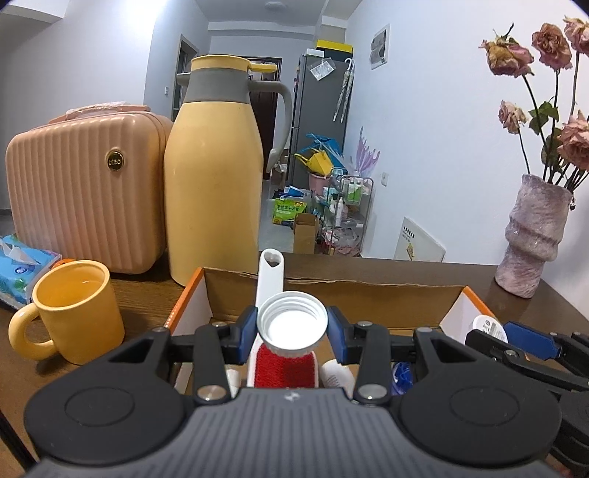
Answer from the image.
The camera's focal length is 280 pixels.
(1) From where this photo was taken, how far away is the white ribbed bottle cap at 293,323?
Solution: Approximately 14.8 centimetres.
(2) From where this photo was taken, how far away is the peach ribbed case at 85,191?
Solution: Approximately 29.1 centimetres.
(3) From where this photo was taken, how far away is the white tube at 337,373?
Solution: Approximately 22.6 centimetres.
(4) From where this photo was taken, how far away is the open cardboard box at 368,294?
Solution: Approximately 30.6 centimetres.
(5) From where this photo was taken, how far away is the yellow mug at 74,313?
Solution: Approximately 18.7 centimetres.
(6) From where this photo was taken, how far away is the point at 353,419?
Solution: Approximately 5.0 centimetres.
